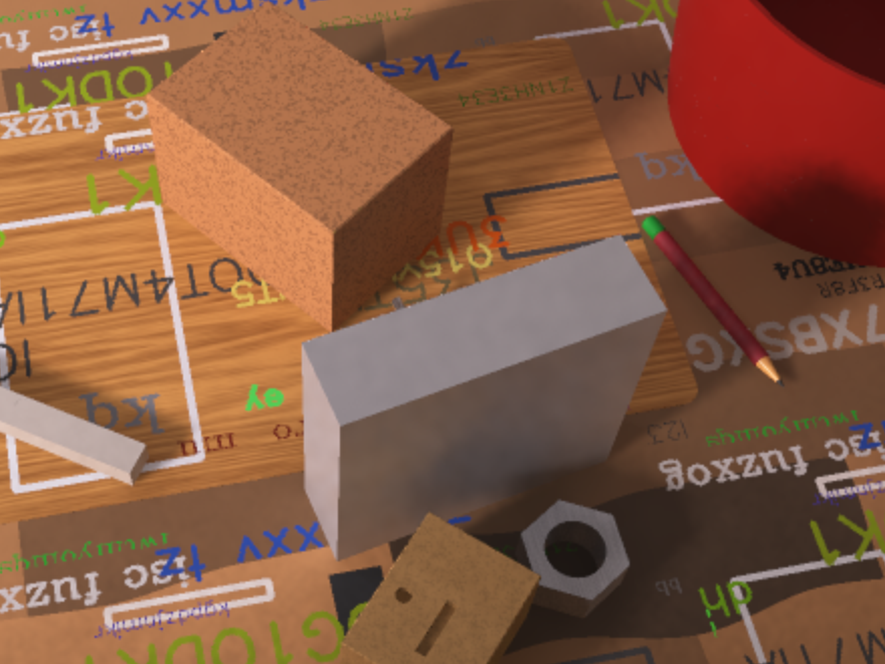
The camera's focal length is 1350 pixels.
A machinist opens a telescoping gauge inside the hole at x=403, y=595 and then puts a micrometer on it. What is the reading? 0.006 meters.
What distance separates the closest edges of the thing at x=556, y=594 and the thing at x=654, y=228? 0.109 meters.
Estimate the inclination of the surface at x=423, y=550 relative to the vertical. 90 deg.
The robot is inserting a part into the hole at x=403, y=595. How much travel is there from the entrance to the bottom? 0.003 meters.
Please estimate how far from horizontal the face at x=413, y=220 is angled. 90 deg.
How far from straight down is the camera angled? 33 deg.
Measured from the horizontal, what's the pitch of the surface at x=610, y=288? 0 deg.
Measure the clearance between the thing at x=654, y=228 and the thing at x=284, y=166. 0.095 meters.
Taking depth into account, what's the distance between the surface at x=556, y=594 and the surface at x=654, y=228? 0.195 meters.
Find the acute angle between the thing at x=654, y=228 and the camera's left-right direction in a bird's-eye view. 59 deg.
